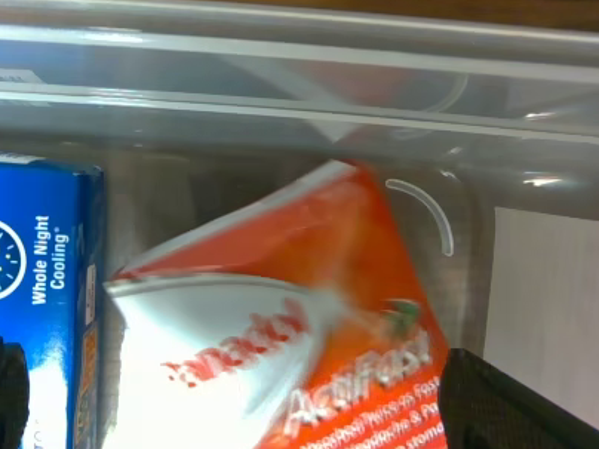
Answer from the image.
[request] How far apart are the fingertips and the container at column 595, row 265?
[reply] Roughly 5.2 in
